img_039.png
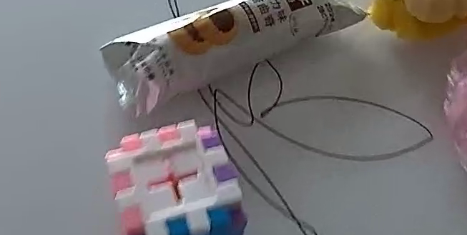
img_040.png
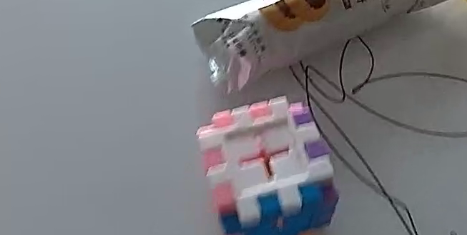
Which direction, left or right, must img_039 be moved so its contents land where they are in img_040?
Right
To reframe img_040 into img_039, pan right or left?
Right
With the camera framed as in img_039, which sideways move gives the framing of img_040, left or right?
Left
